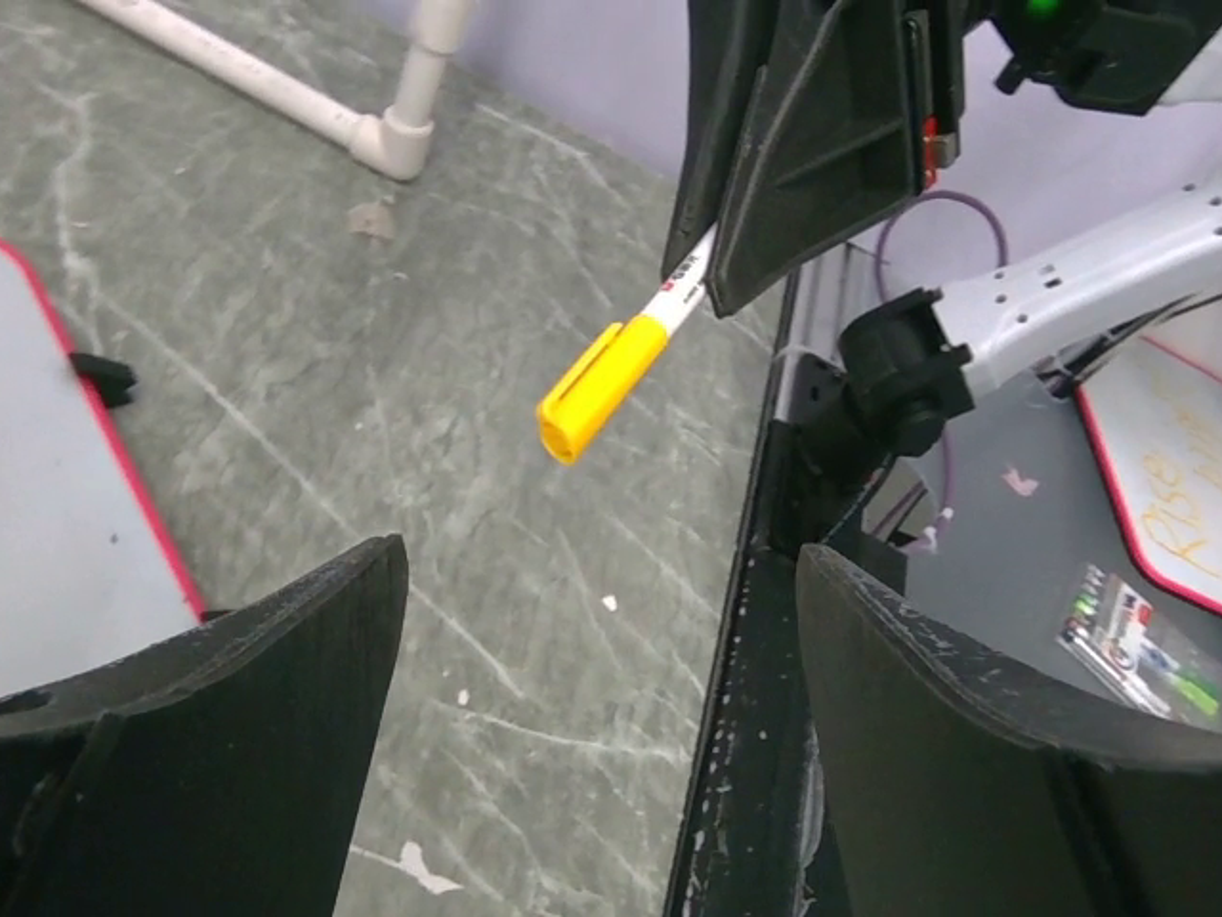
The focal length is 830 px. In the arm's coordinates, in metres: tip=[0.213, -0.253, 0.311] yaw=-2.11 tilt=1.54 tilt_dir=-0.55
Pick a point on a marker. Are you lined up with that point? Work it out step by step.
Marker: at (604, 373)
Where the gripper would land if it went straight down: (368, 868)
Offset right in the image ≈ 0.002 m
Offset up in the image ≈ 0.055 m
Image right, in the arm's axes = (cos(yaw), sin(yaw)) = (cos(-2.11), sin(-2.11)) = (-0.513, -0.858)
Image up, in the arm's axes = (-sin(yaw), cos(yaw)) = (0.858, -0.513)
Move = offset right × image right + offset up × image up = 0.002 × (-0.513, -0.858) + 0.055 × (0.858, -0.513) = (0.046, -0.030) m
Goal = tip + move = (0.213, -0.253) + (0.046, -0.030) = (0.259, -0.283) m
Length of the move = √(0.046² + (-0.030)²) = 0.055 m
Lined up (within 0.02 m)? 0.055 ≥ 0.02, so no
